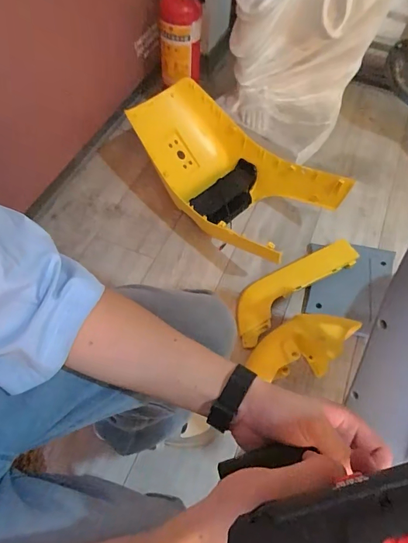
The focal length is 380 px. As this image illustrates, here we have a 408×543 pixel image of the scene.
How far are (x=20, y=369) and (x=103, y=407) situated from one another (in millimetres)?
102

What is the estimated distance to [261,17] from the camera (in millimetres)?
1018

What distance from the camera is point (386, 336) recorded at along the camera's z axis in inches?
21.95

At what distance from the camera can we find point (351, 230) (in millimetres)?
1205

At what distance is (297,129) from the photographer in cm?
131.2

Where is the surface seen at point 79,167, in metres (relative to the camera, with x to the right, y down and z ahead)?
(-0.401, -0.334, 1.234)

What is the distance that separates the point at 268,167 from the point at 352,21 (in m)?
0.435

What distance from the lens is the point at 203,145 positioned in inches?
44.79

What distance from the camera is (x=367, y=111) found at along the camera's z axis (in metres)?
1.480

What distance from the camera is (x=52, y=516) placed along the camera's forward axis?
327 millimetres

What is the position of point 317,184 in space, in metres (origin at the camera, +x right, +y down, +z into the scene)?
(0.311, -0.237, 1.049)

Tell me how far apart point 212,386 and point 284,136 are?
1128 millimetres

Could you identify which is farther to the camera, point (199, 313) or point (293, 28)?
point (293, 28)

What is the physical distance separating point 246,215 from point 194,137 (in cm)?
28.3

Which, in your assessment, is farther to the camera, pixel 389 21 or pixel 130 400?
pixel 389 21

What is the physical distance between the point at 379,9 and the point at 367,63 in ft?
2.014

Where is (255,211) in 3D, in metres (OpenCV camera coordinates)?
(0.163, -0.193, 1.225)

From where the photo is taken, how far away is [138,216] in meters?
1.170

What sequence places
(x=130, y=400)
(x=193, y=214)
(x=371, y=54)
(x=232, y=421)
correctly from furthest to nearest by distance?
(x=371, y=54) > (x=193, y=214) > (x=130, y=400) > (x=232, y=421)

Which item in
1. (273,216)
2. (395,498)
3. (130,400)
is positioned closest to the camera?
(395,498)

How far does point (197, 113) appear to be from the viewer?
110.5 cm

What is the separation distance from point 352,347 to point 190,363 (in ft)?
2.562
